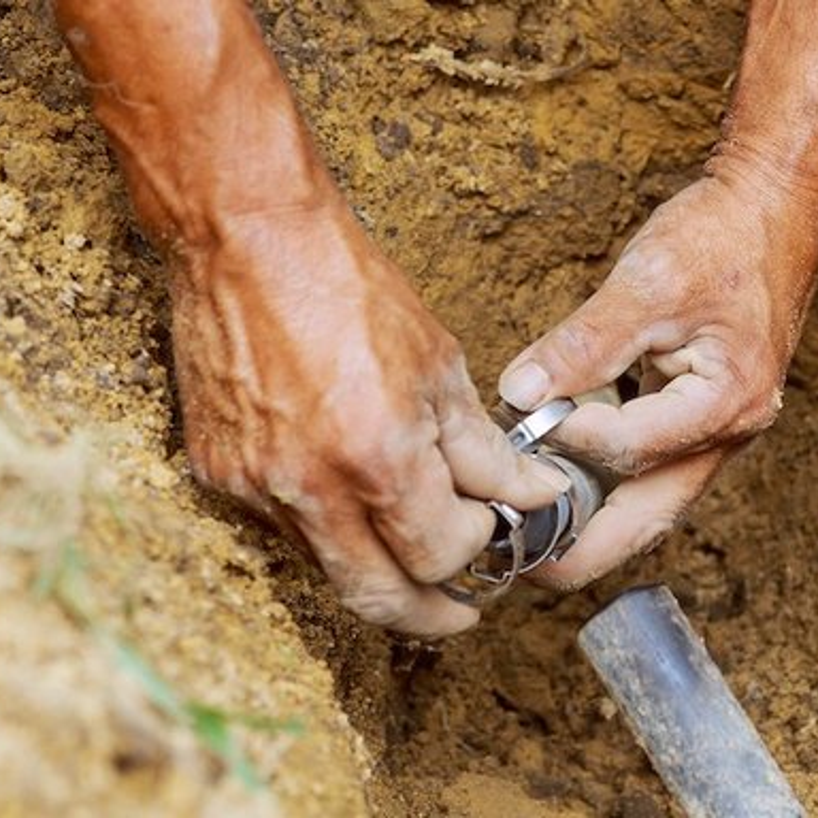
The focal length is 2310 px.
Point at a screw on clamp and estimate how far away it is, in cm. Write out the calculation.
Pixel: (535, 525)
Edge pixels: (482, 603), (576, 405)
Apparent size = sqrt((576 - 482)**2 + (603 - 405)**2) = 219 px
Real size ~ 6.8 cm
Distance = focal length * real size / apparent size = 2310 * 6.8 / 219 = 71.7 cm
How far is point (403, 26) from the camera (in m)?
0.856
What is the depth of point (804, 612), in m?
0.905
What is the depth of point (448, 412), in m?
0.676
